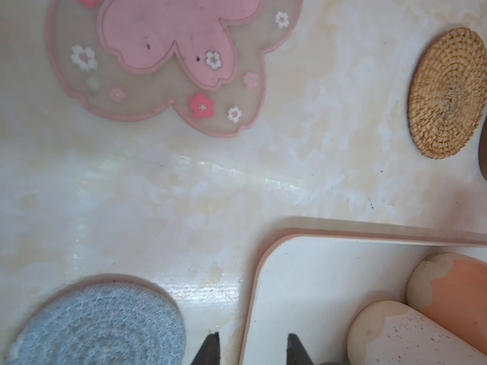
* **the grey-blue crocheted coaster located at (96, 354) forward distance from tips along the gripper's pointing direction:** 4.3 cm
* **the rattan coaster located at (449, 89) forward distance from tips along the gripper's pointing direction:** 18.6 cm
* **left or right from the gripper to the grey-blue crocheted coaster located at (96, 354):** Left
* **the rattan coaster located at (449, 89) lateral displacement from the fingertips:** Right: 18.4 cm
